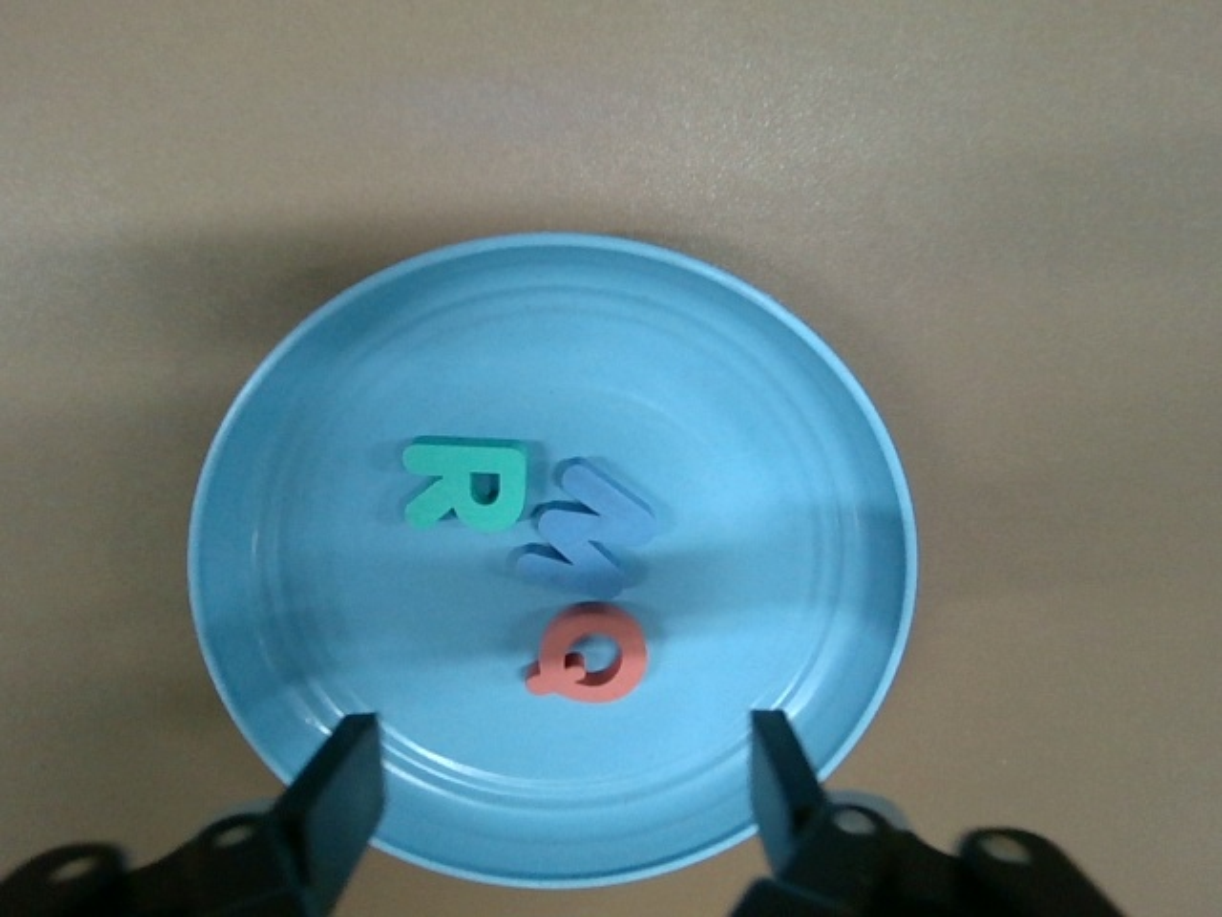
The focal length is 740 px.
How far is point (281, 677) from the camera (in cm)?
21.6
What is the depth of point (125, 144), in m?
0.186
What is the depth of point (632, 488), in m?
0.214
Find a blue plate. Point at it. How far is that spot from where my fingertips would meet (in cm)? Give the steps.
Where the fingertips would meet: at (566, 730), depth ~ 16.4 cm
Blue plate: at (287, 631), depth ~ 21.6 cm
Ahead = object depth - fingertip depth = 21.6 - 16.4 = 5.2 cm
Right of the fingertips ~ -8.5 cm
Down from the fingertips ~ -1.0 cm
Total distance = sqrt(ahead**2 + right**2 + down**2) = sqrt(5.2**2 + (-8.5)**2 + (-1.0)**2) = 10.0 cm
